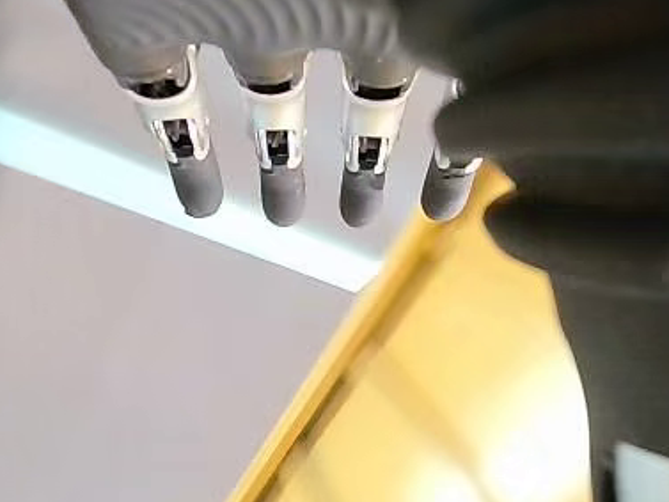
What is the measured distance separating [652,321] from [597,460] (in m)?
0.027

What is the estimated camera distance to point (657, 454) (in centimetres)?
6.4

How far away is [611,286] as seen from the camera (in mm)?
61

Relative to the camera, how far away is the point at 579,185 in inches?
2.43

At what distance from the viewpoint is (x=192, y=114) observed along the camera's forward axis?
6.04 inches

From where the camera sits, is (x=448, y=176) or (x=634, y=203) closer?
(x=634, y=203)

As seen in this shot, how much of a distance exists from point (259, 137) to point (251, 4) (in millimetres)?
80

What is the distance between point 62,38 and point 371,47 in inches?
29.06

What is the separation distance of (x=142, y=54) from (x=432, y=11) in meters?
0.060

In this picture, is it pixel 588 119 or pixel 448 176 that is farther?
pixel 448 176

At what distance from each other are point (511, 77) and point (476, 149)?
0.49 inches

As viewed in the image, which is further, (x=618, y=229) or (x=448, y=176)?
(x=448, y=176)

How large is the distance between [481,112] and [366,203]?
0.118 m

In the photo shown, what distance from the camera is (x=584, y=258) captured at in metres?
0.062

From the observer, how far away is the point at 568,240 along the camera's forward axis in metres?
0.063

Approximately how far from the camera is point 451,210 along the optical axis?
173 millimetres

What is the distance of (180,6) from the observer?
9.0 centimetres

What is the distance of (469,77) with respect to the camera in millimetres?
72

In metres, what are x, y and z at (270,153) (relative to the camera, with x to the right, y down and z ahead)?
(-0.020, -0.030, 0.171)

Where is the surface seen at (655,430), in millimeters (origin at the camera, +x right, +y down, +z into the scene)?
(39, 22, 64)

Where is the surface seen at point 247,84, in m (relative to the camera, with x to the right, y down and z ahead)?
(-0.023, -0.043, 0.146)
